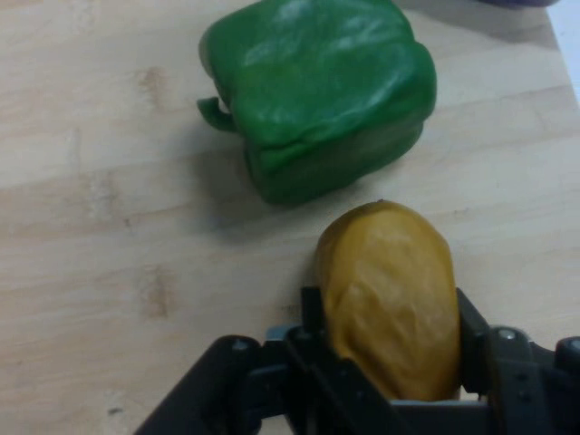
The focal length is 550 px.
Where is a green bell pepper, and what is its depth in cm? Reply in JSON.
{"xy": [327, 83], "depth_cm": 19.5}
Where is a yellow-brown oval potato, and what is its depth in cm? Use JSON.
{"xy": [383, 262], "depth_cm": 16.3}
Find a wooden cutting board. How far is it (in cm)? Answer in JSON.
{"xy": [143, 251], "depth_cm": 24.7}
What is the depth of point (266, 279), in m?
0.241
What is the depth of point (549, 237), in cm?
23.8
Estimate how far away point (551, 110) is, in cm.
25.2
